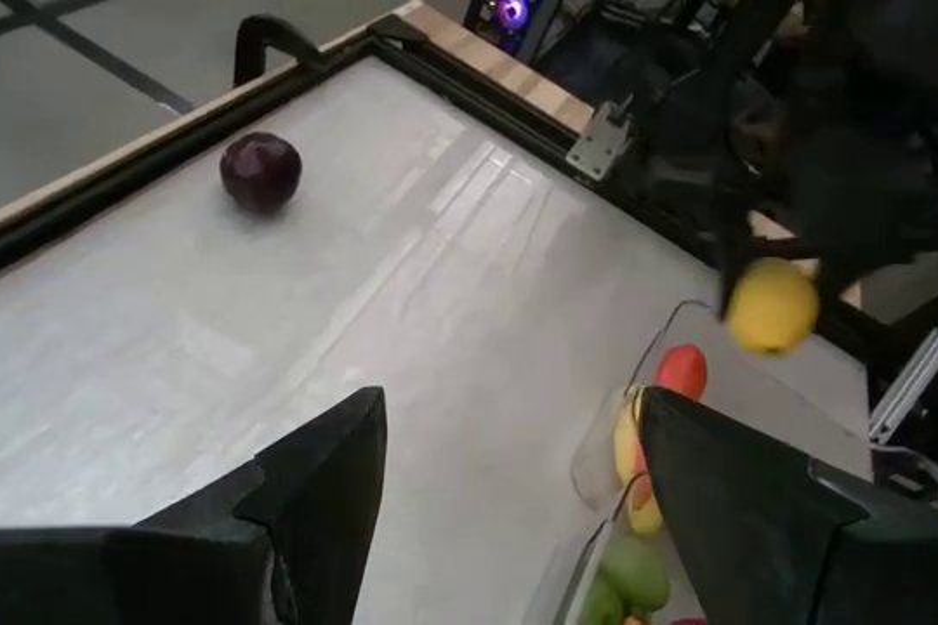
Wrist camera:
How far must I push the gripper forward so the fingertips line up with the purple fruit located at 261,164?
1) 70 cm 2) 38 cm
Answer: 2
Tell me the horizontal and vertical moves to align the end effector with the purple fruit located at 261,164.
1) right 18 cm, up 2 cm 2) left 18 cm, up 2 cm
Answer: 2
